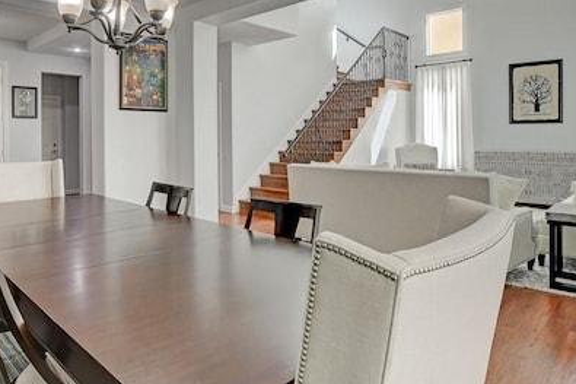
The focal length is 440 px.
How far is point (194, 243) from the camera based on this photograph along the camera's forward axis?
177 cm

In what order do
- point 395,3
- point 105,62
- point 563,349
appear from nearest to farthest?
point 563,349
point 105,62
point 395,3

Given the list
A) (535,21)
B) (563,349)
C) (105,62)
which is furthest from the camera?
(535,21)

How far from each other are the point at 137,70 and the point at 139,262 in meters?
3.40

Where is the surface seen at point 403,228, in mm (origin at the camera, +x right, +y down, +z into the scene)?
(878, 267, 3675)

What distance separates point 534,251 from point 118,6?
149 inches

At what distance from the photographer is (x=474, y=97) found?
8.16 meters

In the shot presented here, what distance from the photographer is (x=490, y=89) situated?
804cm

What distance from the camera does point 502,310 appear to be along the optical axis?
3218 mm

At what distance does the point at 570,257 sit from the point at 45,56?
723 cm

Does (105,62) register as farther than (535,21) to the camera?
No

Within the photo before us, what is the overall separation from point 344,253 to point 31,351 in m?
0.76

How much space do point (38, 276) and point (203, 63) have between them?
360cm

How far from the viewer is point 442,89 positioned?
27.6 feet

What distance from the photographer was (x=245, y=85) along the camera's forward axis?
6.63 m

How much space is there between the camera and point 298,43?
25.0ft

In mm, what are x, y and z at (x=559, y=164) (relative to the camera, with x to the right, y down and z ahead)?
(4077, -471, 7376)

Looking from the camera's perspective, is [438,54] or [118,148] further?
[438,54]

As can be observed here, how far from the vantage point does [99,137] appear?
14.0 ft

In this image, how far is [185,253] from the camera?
5.35ft

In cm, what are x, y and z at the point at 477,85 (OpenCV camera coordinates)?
(327, -190, 812)

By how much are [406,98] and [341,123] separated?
196 centimetres

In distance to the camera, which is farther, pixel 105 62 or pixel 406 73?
pixel 406 73
